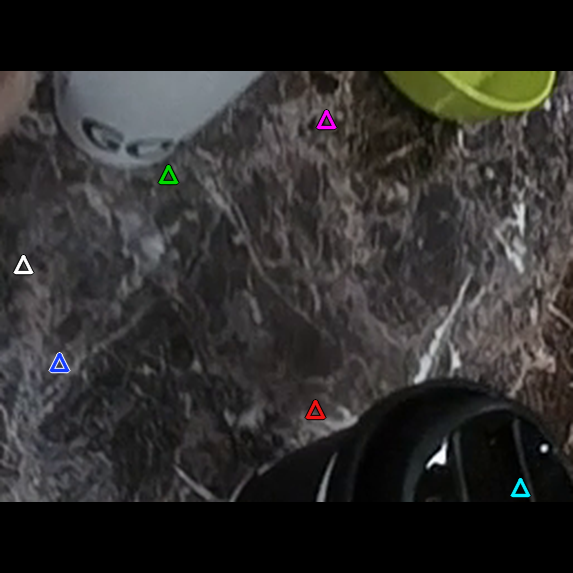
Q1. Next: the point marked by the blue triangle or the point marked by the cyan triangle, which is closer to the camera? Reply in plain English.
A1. Of the point marked by the blue triangle and the point marked by the cyan triangle, the one in front from the camera's view is the point marked by the cyan triangle.

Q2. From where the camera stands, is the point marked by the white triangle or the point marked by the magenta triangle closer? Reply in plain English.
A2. In the depth comparison of the point marked by the white triangle and the point marked by the magenta triangle, the closer one is the point marked by the white triangle.

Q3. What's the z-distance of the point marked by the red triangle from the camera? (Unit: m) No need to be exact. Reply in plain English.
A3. From the lens, the point marked by the red triangle is about 0.33 meters away.

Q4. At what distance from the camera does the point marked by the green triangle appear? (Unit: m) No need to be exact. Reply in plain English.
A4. The camera sees the point marked by the green triangle at a depth of 0.32 meters.

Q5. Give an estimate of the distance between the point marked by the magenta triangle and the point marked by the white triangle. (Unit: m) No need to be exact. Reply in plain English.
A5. The estimated distance from the point marked by the white triangle to the point marked by the magenta triangle is 0.17 meters.

